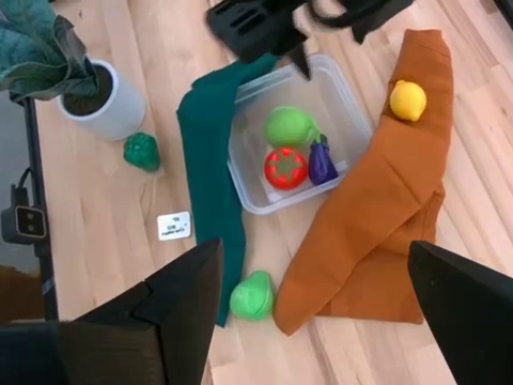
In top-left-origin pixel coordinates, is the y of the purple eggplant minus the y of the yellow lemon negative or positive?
Positive
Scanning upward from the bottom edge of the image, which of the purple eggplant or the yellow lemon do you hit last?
The yellow lemon
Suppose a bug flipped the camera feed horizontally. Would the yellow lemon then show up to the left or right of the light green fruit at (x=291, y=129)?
Left
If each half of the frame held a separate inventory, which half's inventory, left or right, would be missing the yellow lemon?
Left
